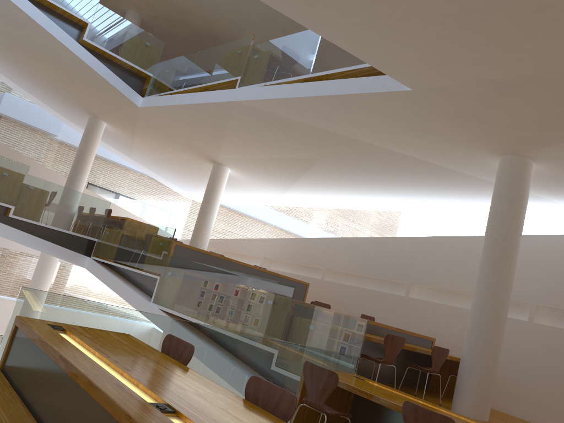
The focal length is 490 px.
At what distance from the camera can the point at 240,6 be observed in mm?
10919

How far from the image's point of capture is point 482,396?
5.70 m

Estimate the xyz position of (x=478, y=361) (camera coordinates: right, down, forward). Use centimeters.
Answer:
(233, 178, 579)

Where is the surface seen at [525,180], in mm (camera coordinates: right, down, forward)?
(3077, -386, 6166)

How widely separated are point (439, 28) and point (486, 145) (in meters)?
2.56

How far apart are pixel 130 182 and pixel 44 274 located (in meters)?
4.28

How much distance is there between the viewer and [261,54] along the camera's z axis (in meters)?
7.72

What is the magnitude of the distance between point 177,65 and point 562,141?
6925 mm

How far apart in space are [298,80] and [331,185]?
12.0ft

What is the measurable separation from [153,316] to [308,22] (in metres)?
2.88

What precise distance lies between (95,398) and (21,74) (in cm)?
1201

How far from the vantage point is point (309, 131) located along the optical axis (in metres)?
7.91

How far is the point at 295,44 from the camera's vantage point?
7.20 meters

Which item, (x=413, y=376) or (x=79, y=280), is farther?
(x=79, y=280)

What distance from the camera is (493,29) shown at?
389cm

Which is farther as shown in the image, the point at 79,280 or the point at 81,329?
the point at 79,280

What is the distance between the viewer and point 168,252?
7.78m

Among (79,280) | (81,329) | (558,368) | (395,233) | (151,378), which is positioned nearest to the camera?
(151,378)

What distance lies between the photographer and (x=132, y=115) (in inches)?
425

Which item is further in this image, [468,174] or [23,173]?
[23,173]

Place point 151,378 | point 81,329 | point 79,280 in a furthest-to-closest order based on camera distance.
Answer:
point 79,280 → point 81,329 → point 151,378

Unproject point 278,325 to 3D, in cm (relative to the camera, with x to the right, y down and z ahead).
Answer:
(-4, 134, 574)

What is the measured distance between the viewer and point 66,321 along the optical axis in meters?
3.26
